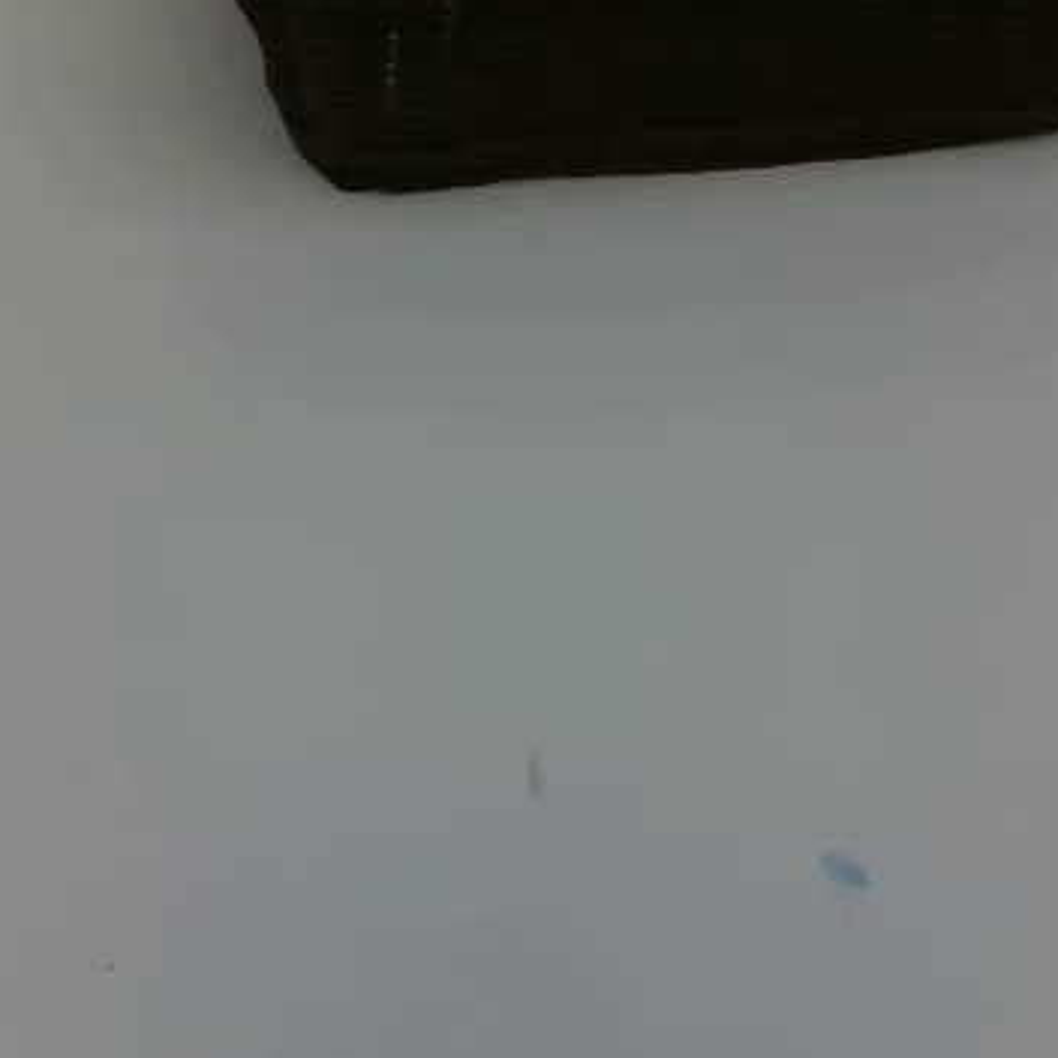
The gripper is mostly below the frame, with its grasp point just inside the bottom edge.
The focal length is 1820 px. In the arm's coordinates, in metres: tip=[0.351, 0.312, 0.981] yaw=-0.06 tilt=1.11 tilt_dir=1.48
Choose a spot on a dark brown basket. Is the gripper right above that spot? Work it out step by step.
Dark brown basket: at (867, 13)
Spot straight below the gripper: below the image
Offset right in the image ≈ 0.116 m
Offset up in the image ≈ 0.379 m
Image right, in the arm's axes = (cos(yaw), sin(yaw)) = (cos(-0.06), sin(-0.06)) = (0.998, -0.060)
Image up, in the arm's axes = (-sin(yaw), cos(yaw)) = (0.060, 0.998)
Move = offset right · image right + offset up · image up = 0.116 · (0.998, -0.060) + 0.379 · (0.060, 0.998) = (0.139, 0.371) m
Target = tip + move = (0.351, 0.312) + (0.139, 0.371) = (0.490, 0.683) m
Distance to move = √(0.139² + 0.371²) = 0.396 m
Lined up (within 0.02 m)? 0.396 ≥ 0.02, so no
